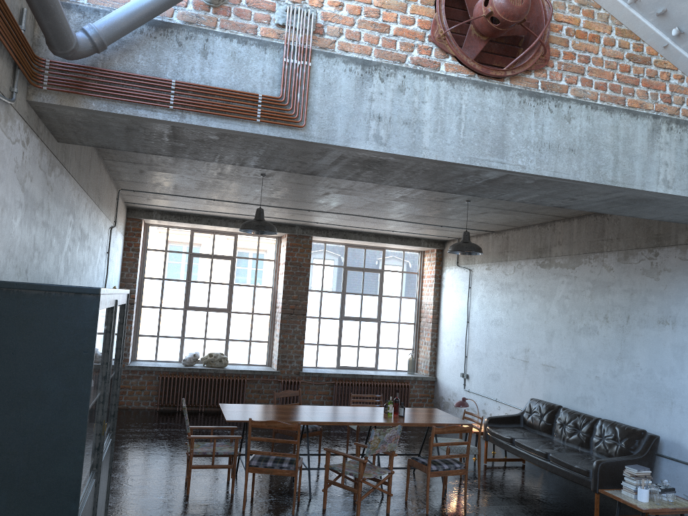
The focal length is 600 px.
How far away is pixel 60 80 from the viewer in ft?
12.4

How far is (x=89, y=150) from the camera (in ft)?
20.8

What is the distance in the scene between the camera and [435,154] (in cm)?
446

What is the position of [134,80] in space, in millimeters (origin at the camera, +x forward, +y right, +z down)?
(3864, -1357, -1152)

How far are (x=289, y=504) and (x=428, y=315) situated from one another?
7499 mm

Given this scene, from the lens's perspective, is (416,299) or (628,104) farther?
(416,299)

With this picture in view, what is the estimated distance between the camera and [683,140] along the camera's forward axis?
202 inches

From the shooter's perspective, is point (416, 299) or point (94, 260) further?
point (416, 299)

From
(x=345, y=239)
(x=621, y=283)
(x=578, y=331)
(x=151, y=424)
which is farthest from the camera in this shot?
(x=345, y=239)

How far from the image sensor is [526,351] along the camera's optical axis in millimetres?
10076

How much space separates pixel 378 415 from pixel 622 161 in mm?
4404

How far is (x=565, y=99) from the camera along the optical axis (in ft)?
15.8

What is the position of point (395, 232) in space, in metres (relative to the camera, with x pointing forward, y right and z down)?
(12.58, 1.09, -0.55)

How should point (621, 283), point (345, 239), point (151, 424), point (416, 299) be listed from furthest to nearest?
point (416, 299) > point (345, 239) > point (151, 424) > point (621, 283)

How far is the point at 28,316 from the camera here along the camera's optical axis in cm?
316

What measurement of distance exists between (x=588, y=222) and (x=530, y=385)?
2892mm

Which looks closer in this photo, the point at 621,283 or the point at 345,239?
the point at 621,283

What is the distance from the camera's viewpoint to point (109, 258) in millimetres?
9365

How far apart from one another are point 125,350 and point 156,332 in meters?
0.99

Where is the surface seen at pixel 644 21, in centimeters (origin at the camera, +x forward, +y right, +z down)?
(500, 252, -199)

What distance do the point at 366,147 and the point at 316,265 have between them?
9.29 m

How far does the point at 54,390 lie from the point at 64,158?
2.57 metres

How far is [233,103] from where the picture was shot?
4061 mm
